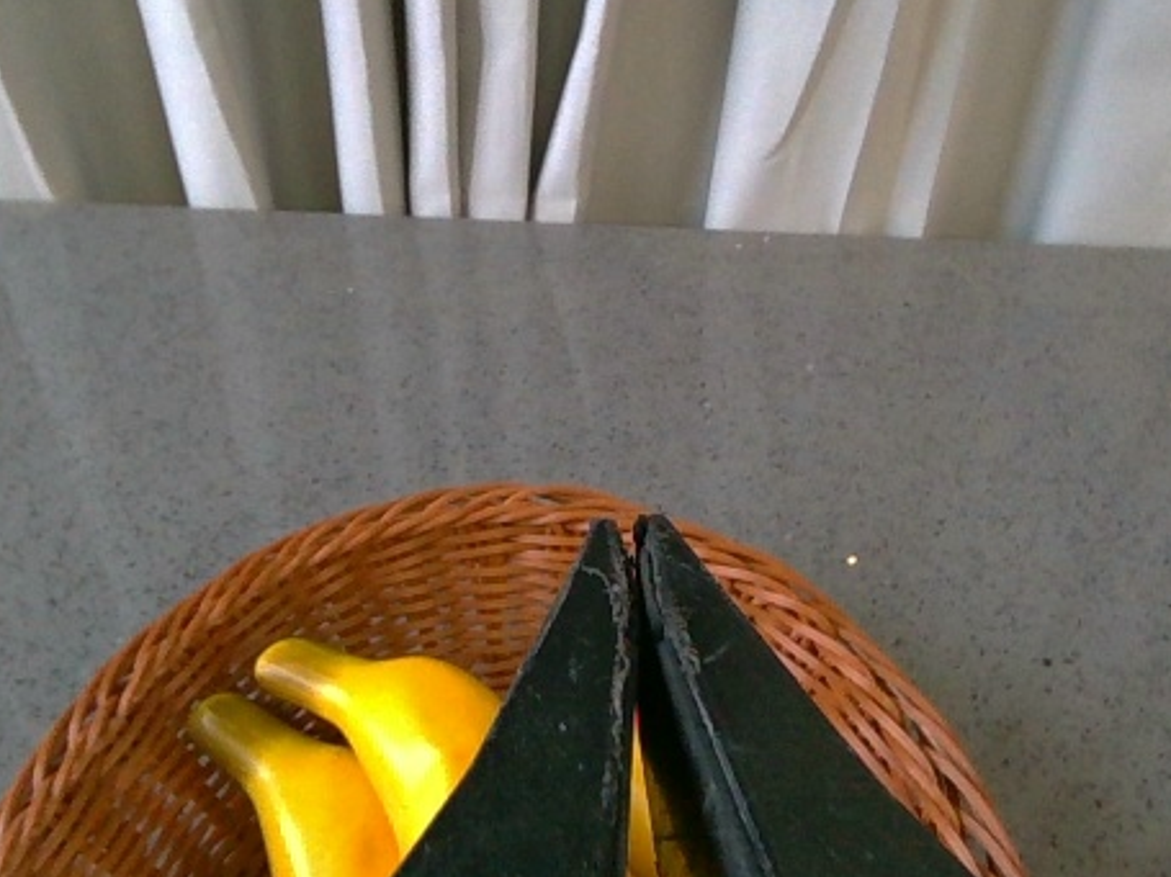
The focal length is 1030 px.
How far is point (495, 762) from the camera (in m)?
0.067
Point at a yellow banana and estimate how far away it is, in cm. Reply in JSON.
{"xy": [333, 852], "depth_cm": 24.4}
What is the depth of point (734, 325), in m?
0.516
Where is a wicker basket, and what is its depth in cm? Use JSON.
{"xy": [111, 826], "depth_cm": 25.8}
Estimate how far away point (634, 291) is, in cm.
54.0
